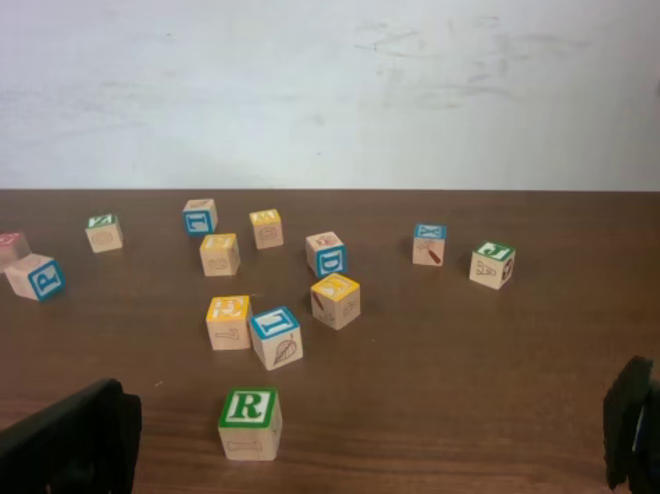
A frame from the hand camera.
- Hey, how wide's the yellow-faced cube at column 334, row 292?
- 4.0 centimeters.
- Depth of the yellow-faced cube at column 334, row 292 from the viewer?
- 36.9 centimeters.
